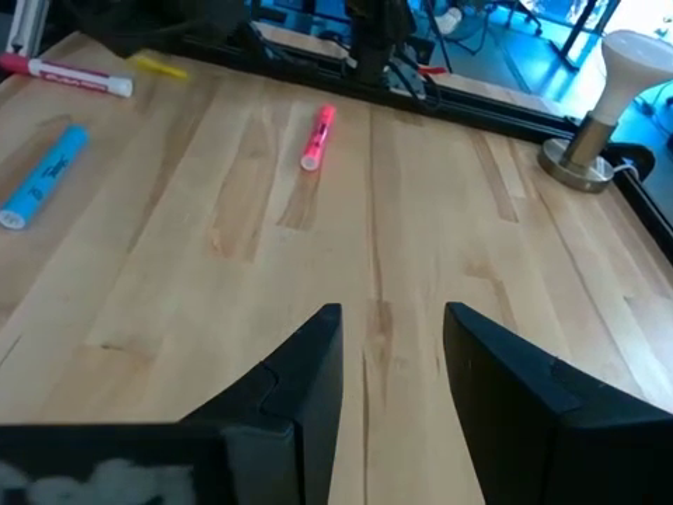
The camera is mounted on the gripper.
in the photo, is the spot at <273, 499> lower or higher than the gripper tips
lower
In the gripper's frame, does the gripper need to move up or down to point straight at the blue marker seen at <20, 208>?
down
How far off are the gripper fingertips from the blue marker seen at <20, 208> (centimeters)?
32.2
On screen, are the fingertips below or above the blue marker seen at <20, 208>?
below
